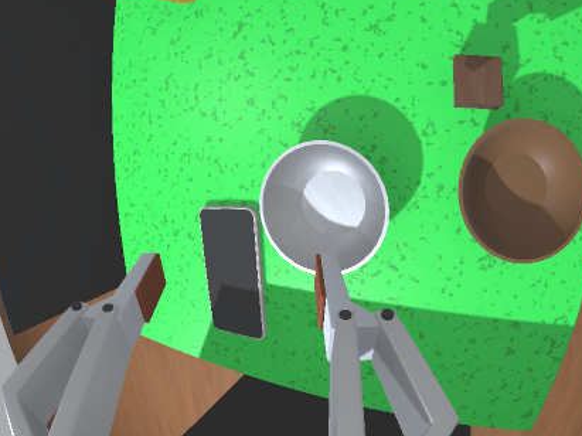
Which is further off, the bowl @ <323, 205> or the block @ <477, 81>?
The bowl.

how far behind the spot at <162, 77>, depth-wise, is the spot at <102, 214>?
265 mm.

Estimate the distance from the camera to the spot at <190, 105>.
349 mm.

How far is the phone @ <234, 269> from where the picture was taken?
356 mm.

